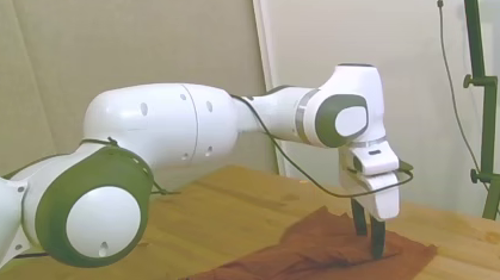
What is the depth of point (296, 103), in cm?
75.5
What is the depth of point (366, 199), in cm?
80.3
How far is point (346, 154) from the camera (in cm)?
80.4
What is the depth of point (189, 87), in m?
0.575
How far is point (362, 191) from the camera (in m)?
0.822
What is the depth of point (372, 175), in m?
0.763
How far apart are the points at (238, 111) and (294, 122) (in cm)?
16.5
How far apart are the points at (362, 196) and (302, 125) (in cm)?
18.8
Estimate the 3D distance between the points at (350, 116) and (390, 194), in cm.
14.8
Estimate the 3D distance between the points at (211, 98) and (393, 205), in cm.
36.2
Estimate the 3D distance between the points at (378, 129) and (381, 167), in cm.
7.4
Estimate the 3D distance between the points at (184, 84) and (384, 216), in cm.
39.1
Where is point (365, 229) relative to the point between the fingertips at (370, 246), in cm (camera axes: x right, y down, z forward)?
-0.4, -2.3, 3.3
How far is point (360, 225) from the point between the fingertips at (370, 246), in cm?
4.5
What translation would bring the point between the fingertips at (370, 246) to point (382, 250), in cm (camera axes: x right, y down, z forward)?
1.4, -0.5, -4.6
